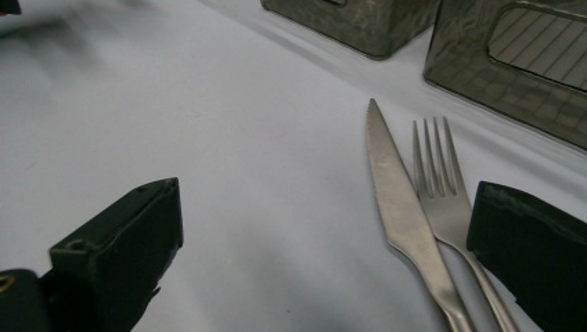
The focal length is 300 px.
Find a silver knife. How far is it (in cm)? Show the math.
Position in the image: (409, 231)
Opposite edges: (385, 231), (423, 214)
Size in pixels = √((423 - 385)² + (231 - 214)²) = 42 px
Physical size ≈ 2.0 cm
Distance from the camera = focal length × physical size / size in pixels = 300 × 2.0 / 42 = 14.3 cm
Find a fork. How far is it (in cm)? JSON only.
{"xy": [440, 191], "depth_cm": 15.2}
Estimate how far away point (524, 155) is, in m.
0.159
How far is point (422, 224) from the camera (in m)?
0.140
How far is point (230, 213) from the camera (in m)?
0.160
